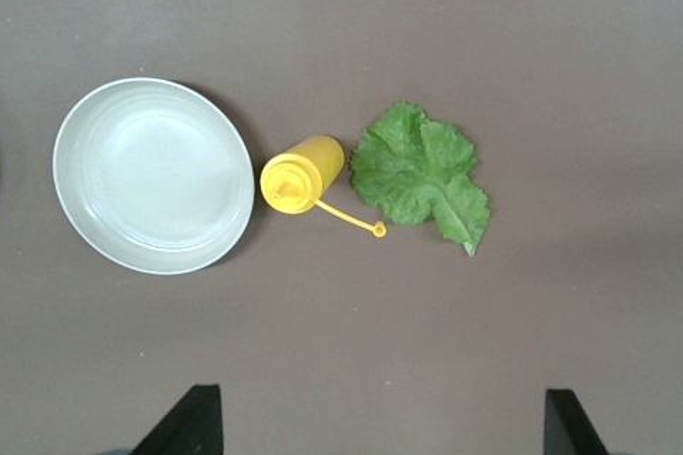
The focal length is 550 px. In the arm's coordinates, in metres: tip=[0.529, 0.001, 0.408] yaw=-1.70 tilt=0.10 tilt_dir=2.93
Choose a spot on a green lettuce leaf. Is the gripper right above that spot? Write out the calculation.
Green lettuce leaf: pixel (412, 161)
Where the gripper would land: (412, 174)
Offset right in the picture: about 0.000 m
Offset up in the picture: about 0.013 m
Picture right, in the arm's axes = (cos(yaw), sin(yaw)) = (cos(-1.70), sin(-1.70)) = (-0.129, -0.992)
Picture up, in the arm's axes = (-sin(yaw), cos(yaw)) = (0.992, -0.129)
Move = offset right * picture right + offset up * picture up = 0.000 * (-0.129, -0.992) + 0.013 * (0.992, -0.129) = (0.013, -0.002) m
New position = tip + move = (0.529, 0.001) + (0.013, -0.002) = (0.542, -0.001) m
Distance to move = sqrt(0.013^2 + (-0.002)^2) = 0.013 m
Lined up (within 0.02 m)? 0.013 < 0.02, so yes
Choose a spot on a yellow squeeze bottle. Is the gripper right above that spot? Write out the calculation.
Yellow squeeze bottle: pixel (298, 176)
Where the gripper would land: (412, 174)
Offset right in the picture: about -0.082 m
Offset up in the picture: about 0.024 m
Picture right, in the arm's axes = (cos(yaw), sin(yaw)) = (cos(-1.70), sin(-1.70)) = (-0.129, -0.992)
Picture up, in the arm's axes = (-sin(yaw), cos(yaw)) = (0.992, -0.129)
Move = offset right * picture right + offset up * picture up = -0.082 * (-0.129, -0.992) + 0.024 * (0.992, -0.129) = (0.034, 0.078) m
New position = tip + move = (0.529, 0.001) + (0.034, 0.078) = (0.563, 0.079) m
Distance to move = sqrt(0.034^2 + 0.078^2) = 0.085 m
Lined up (within 0.02 m)? 0.085 >= 0.02, so no
